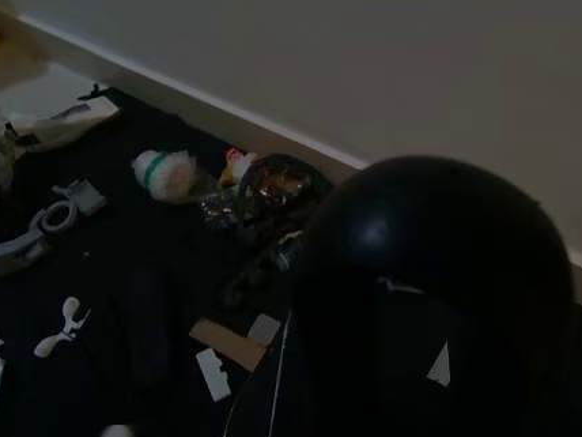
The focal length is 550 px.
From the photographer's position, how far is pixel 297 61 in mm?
676

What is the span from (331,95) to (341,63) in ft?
0.196

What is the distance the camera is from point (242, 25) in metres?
0.691

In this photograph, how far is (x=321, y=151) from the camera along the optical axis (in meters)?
0.763

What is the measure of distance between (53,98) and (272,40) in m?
0.511

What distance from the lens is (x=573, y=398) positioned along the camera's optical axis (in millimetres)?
602

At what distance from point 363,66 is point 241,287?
318 mm

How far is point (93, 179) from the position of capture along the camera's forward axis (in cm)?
87.1

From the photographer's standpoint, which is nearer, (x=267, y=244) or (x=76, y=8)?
(x=267, y=244)

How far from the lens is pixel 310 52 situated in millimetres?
650

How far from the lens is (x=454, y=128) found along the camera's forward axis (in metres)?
0.596

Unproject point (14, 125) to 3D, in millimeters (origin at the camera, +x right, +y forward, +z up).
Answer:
(-422, 879, 142)

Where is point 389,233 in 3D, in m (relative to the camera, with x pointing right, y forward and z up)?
(0.013, 0.074, -0.002)

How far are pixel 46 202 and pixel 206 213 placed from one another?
0.252 meters

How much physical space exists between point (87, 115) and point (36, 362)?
15.81 inches

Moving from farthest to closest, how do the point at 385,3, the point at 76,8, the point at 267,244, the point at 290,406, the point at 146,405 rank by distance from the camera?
1. the point at 76,8
2. the point at 267,244
3. the point at 146,405
4. the point at 385,3
5. the point at 290,406

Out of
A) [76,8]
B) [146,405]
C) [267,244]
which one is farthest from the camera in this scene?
[76,8]

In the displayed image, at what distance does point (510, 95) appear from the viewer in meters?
0.523

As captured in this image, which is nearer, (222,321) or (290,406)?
(290,406)

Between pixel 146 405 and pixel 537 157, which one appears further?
pixel 146 405

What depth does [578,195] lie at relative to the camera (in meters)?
0.557

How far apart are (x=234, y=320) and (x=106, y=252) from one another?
0.217 meters

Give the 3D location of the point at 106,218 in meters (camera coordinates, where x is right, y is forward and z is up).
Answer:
(-0.265, 0.824, 0.001)
